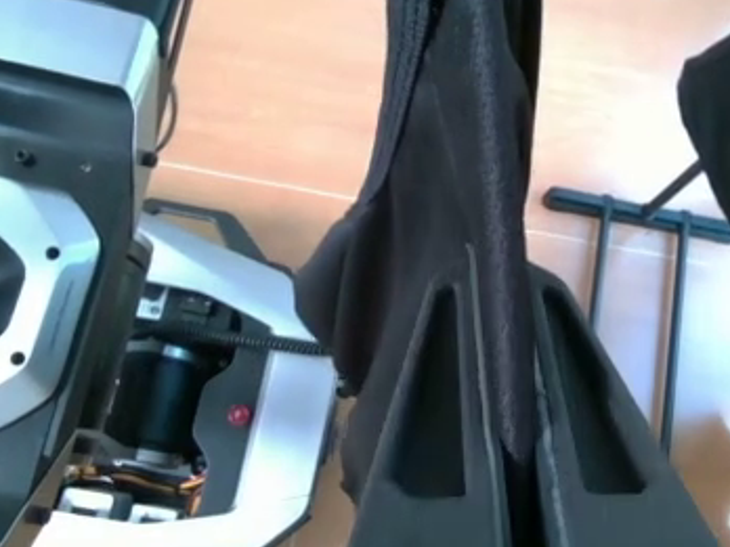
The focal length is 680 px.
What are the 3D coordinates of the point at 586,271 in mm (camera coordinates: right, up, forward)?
(439, 4, 1287)

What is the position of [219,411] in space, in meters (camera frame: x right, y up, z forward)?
(-0.217, -0.213, 1.053)

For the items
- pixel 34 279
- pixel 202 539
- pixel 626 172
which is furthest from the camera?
pixel 626 172

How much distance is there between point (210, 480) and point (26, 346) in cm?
70.4

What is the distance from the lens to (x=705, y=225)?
4.282ft

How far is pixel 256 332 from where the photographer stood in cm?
101.2

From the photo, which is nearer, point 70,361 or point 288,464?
point 70,361

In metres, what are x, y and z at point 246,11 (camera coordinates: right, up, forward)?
(-0.203, 0.465, 1.260)

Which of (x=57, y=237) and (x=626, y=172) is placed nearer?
(x=57, y=237)

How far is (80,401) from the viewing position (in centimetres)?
40.9

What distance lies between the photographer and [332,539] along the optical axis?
1175 millimetres

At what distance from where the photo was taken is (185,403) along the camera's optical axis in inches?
42.02

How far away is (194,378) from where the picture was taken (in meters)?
1.076

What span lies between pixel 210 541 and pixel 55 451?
0.641 meters

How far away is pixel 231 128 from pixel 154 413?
19.17 inches

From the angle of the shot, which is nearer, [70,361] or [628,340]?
[70,361]

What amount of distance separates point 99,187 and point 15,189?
41 mm

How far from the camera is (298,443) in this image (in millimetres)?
1023

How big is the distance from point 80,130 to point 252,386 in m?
0.703

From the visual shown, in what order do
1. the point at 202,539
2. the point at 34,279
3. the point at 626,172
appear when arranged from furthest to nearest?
the point at 626,172
the point at 202,539
the point at 34,279

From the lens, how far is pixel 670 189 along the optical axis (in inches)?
51.16

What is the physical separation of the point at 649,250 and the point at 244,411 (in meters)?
0.839

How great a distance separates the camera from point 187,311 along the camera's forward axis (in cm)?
100.0
